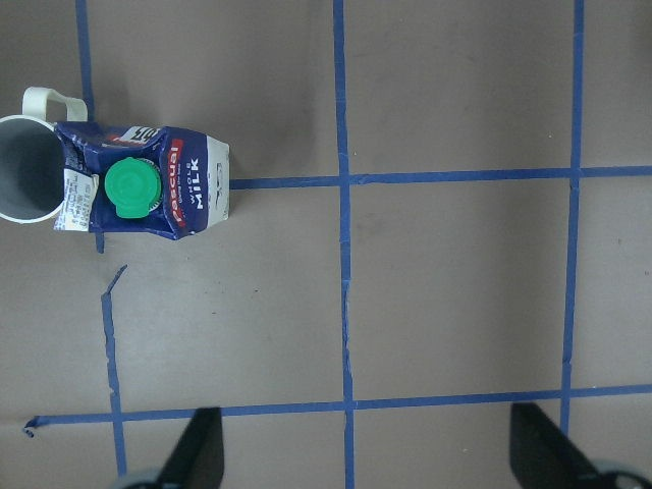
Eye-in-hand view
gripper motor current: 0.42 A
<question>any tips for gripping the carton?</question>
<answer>Grip it gently across its sides so it doesn't get crushed, and keep it upright in case it's not empty.</answer>
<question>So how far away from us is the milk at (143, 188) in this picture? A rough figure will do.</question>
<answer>About 28 cm from the camera.</answer>
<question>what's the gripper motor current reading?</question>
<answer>0.42 A</answer>
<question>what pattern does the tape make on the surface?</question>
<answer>a grid of blue lines</answer>
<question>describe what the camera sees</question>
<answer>A white mug and a dark blue milk carton with a green cap sit near the left edge of a grey-brown surface marked with blue tape, with dark gripper fingers at the bottom.</answer>
